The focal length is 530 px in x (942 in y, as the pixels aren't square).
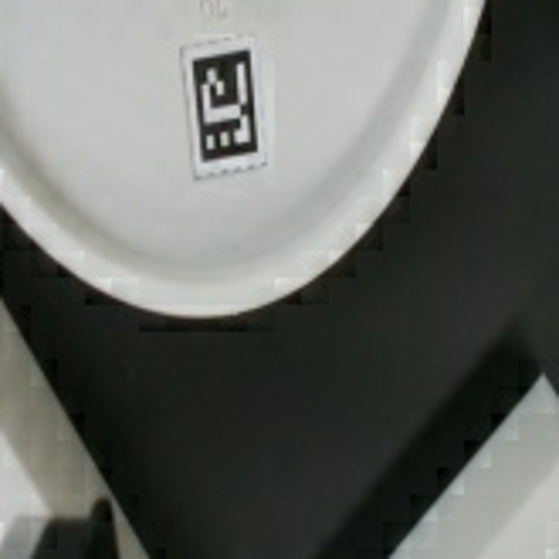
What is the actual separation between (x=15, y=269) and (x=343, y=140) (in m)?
0.121

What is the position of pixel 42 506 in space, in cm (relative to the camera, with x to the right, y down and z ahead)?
(-8.0, 4.3, 18.7)

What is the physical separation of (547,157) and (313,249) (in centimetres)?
8.8

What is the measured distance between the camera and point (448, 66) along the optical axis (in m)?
0.179

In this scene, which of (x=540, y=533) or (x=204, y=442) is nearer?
(x=540, y=533)

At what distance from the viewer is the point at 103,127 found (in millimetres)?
185

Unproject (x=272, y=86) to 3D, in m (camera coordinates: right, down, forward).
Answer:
(-0.002, -0.037, 0.182)

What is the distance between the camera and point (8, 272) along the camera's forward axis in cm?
19.9

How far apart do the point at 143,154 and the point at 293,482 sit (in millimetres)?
90

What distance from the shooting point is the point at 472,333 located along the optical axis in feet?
0.656

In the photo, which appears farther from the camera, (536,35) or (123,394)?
(123,394)

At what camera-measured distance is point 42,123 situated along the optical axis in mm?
183

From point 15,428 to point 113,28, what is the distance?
0.083 metres

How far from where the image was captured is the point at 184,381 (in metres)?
0.204

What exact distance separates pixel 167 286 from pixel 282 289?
4.3 centimetres

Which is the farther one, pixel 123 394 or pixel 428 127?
pixel 123 394

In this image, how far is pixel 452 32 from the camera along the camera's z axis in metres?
0.177

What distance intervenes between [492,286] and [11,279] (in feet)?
0.578

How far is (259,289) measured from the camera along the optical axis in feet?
0.601

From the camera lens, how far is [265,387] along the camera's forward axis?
0.671ft

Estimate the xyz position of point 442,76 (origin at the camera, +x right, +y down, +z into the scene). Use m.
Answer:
(0.055, -0.039, 0.180)
